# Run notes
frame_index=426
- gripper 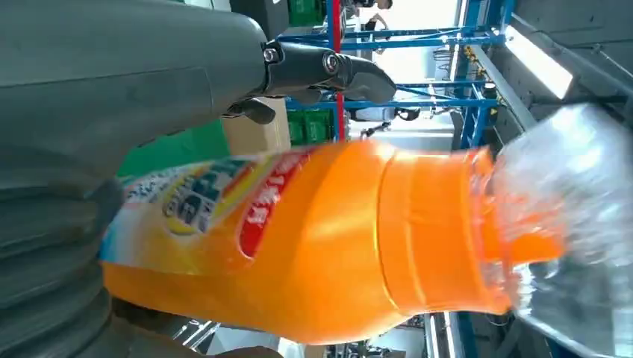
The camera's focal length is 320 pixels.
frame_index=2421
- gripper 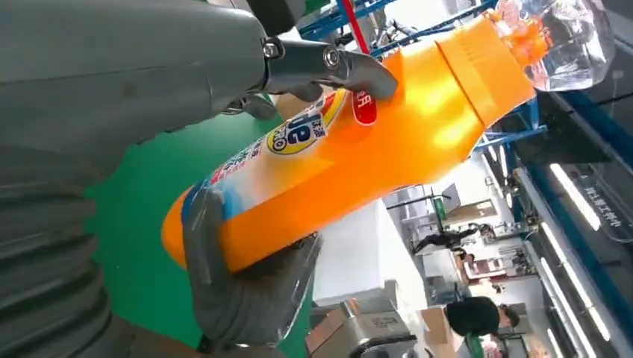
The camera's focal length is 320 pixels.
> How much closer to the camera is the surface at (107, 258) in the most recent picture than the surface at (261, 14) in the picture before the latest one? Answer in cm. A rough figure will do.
59 centimetres.
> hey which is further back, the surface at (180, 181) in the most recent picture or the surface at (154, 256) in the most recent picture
The surface at (180, 181) in the most recent picture.
